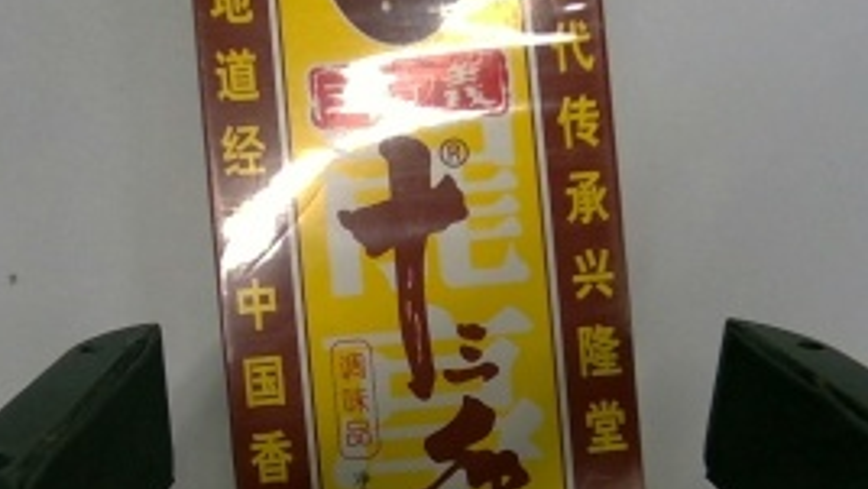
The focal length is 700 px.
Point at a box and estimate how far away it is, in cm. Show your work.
Location: (406, 69)
Edge pixels: (219, 262), (619, 227)
Apparent size = sqrt((619 - 219)**2 + (262 - 227)**2) = 402 px
Actual size ~ 5.6 cm
Depth = focal length * actual size / apparent size = 700 * 5.6 / 402 = 9.8 cm
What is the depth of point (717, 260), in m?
0.121
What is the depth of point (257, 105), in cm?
9.8
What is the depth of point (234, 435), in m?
0.098
